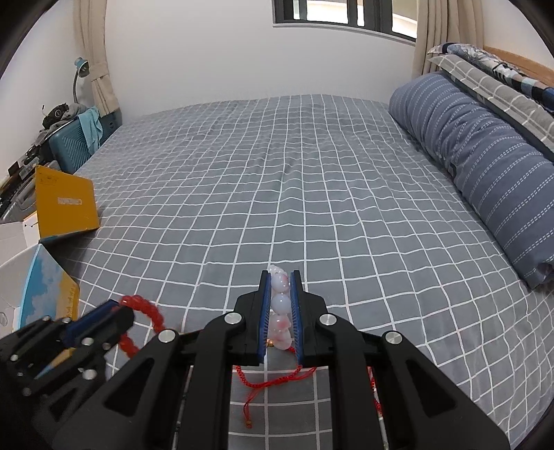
**Distance, the surface at <194, 161> to the surface at <214, 310>? Use metres. Number only.**
0.47

**Estimate, in the real 3D scene, the distance from the surface at <374, 350> to the surface at <214, 213>. Use metres. Number only.**
0.37

**Seen from the camera, which is farther off, the surface at <305, 382> or the surface at <313, 184>?**
surface at <313, 184>

**what is distance of the surface at <214, 310> to the camera
Use metres. Number only.**
0.24

**Tell which is farther away: the surface at <154, 183> or the surface at <214, 213>.**
surface at <154, 183>

**Length of the straight line joining the surface at <154, 183> and the surface at <313, 184>? Use metres. Number only.**
0.41

